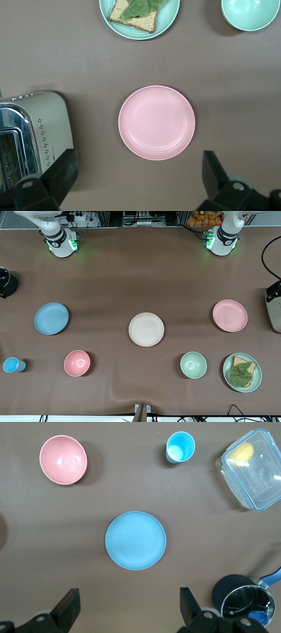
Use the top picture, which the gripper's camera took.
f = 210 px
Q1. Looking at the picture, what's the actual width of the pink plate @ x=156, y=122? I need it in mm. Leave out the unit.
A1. 202

